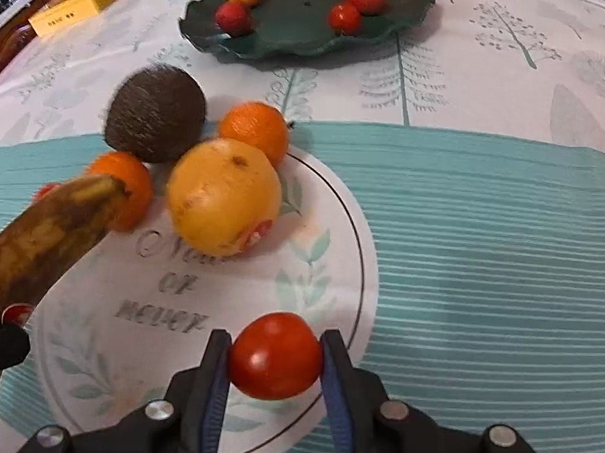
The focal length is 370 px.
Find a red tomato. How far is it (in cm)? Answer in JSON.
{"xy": [275, 356], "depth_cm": 10.4}
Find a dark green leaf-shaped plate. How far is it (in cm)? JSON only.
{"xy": [394, 28], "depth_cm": 22.5}
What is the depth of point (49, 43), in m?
0.47
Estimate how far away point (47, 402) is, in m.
0.16
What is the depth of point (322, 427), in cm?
13.6
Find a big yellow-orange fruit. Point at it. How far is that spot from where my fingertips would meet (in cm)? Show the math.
Where the fingertips would meet: at (277, 345), depth ≈ 12.9 cm
Big yellow-orange fruit: at (224, 197), depth ≈ 14.7 cm
Ahead = object depth - fingertip depth = 14.7 - 12.9 = 1.8 cm
Right of the fingertips ≈ -2.1 cm
Down from the fingertips ≈ -5.6 cm
Distance = √(ahead² + right² + down²) = √(1.8² + (-2.1)² + (-5.6)²) = 6.2 cm
